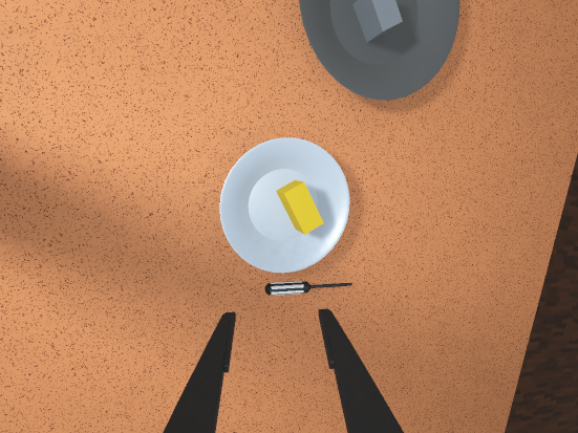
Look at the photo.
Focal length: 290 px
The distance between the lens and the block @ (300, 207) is 30.5 centimetres.
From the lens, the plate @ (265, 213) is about 32.5 centimetres away.
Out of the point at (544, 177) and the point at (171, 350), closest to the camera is the point at (171, 350).
